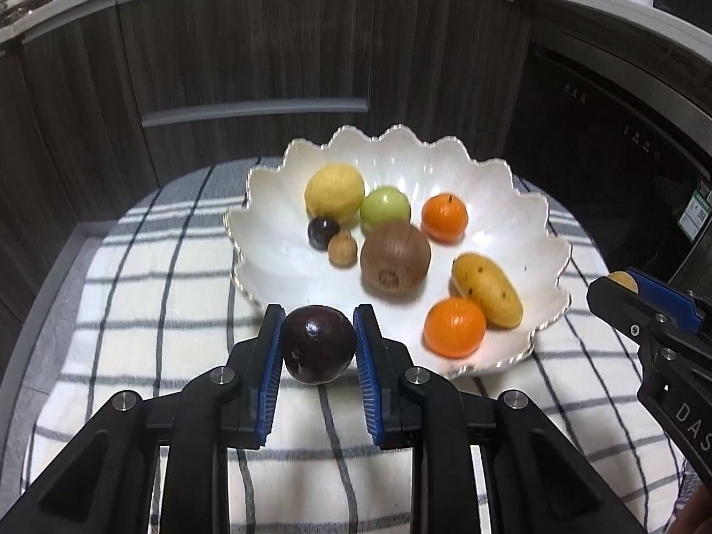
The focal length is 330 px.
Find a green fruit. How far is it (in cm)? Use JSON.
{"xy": [386, 203], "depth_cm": 28.6}
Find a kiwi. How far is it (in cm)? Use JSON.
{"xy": [395, 252], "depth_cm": 23.8}
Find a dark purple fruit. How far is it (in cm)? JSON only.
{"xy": [318, 339], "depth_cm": 10.3}
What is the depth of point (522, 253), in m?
0.263
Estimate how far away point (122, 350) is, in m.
0.222
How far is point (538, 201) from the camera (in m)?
0.259
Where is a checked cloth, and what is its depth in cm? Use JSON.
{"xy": [163, 315], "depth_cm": 25.2}
